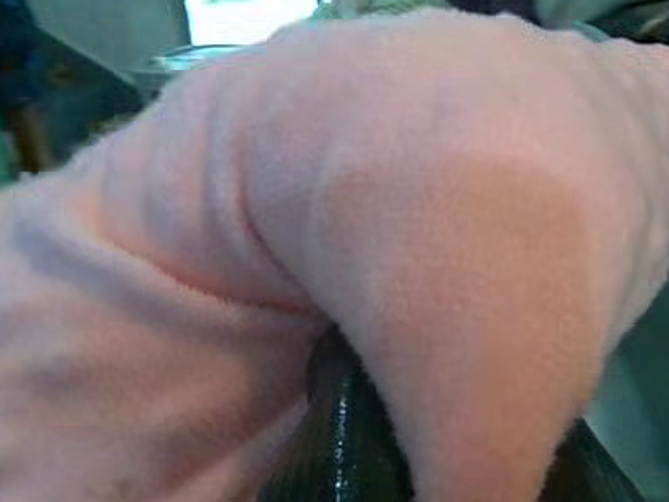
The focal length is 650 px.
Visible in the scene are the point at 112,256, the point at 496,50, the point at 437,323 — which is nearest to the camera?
the point at 437,323

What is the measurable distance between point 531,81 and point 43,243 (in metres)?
0.08

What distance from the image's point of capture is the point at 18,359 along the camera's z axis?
0.10 metres

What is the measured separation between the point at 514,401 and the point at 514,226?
1.6cm

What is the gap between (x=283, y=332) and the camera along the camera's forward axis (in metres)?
0.10

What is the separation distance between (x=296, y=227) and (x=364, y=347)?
20 millimetres

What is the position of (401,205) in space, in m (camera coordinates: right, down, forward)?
(0.007, -0.004, 0.066)

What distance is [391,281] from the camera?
64mm

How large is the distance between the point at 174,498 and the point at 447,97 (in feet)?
0.23

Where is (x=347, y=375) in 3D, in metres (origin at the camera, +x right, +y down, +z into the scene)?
(0.001, 0.014, 0.070)

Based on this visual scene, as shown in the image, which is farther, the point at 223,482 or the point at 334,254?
the point at 223,482

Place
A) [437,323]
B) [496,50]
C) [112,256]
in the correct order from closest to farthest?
1. [437,323]
2. [496,50]
3. [112,256]

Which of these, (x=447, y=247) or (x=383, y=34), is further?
(x=383, y=34)

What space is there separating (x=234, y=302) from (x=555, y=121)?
0.175ft

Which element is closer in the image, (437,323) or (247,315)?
(437,323)

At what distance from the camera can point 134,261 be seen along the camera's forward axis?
10.4cm

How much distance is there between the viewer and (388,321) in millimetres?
64

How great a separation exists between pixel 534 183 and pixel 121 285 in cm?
6.7

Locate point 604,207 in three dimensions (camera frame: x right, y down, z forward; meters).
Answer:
(0.027, -0.004, 0.064)

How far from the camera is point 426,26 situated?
0.284 feet

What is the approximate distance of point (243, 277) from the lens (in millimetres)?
95

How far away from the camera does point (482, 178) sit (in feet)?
0.21

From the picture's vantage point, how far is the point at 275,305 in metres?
0.10
